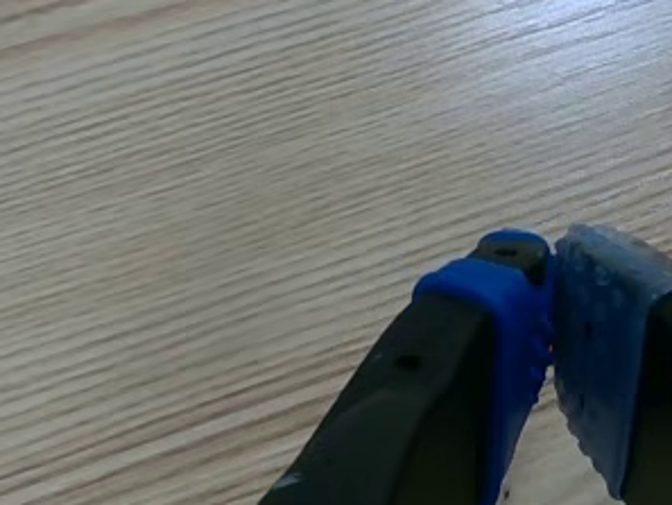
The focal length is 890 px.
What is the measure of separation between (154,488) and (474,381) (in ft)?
0.23

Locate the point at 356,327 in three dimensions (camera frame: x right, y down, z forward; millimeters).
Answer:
(4, 12, 148)

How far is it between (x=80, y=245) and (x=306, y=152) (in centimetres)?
4.0

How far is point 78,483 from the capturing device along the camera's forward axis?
148 mm

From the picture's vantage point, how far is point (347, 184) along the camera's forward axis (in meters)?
0.15

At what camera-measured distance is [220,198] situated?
0.504 feet

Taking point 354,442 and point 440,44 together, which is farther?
point 440,44

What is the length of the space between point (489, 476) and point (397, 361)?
2.5cm

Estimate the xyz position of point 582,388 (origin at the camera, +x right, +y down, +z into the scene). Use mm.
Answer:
(32, 18, 114)

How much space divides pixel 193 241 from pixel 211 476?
1.50 inches

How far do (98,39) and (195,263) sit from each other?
43mm

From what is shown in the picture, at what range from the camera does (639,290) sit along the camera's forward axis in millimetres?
98

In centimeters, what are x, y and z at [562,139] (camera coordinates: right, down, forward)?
(3.9, -2.0, 15.1)

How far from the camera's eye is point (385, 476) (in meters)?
0.07

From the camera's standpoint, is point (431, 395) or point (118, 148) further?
point (118, 148)

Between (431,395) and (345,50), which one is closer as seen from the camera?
(431,395)

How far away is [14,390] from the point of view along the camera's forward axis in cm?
15.1

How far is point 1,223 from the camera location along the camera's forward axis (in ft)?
0.51

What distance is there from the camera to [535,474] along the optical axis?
0.14 meters

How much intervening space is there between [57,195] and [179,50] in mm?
32

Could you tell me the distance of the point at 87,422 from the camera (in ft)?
0.49
